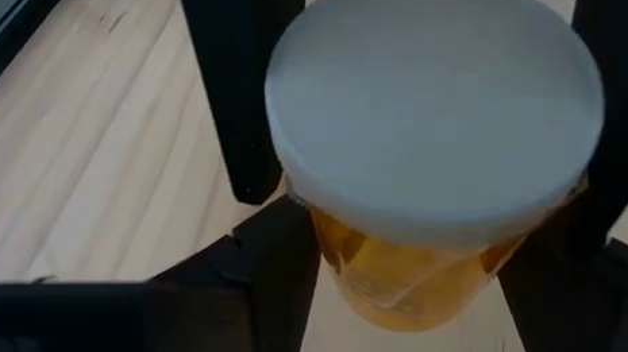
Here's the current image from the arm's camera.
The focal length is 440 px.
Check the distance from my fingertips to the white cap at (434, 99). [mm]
Estimated at 54 mm.
